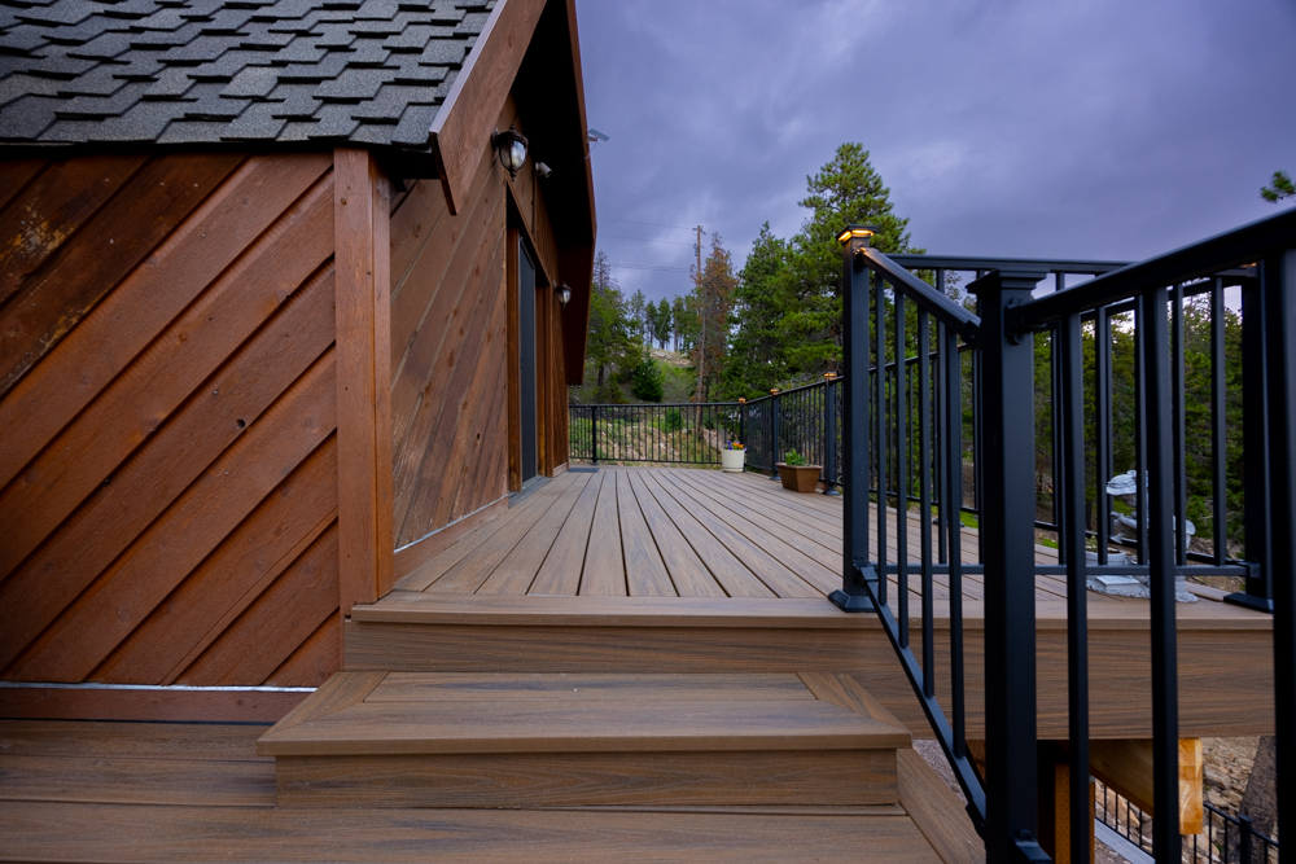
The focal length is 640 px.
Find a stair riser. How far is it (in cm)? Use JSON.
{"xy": [587, 780], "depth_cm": 134.0}
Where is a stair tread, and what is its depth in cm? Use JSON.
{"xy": [579, 720], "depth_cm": 138.5}
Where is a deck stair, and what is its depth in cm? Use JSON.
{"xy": [579, 740], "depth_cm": 132.6}
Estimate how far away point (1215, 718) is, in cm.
166.9
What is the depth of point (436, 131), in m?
1.666
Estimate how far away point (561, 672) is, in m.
1.626
